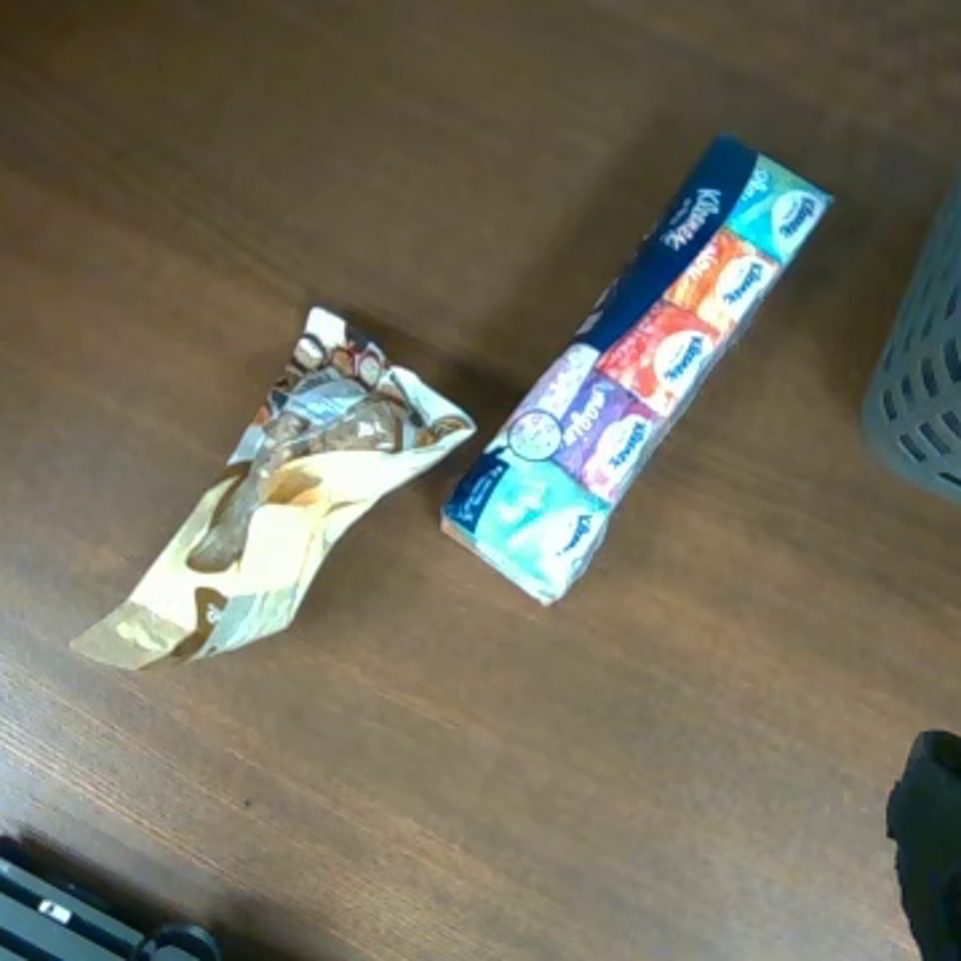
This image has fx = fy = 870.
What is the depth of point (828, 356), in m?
0.509
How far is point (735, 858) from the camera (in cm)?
44.7
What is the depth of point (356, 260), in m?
0.511
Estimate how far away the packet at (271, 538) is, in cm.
42.9
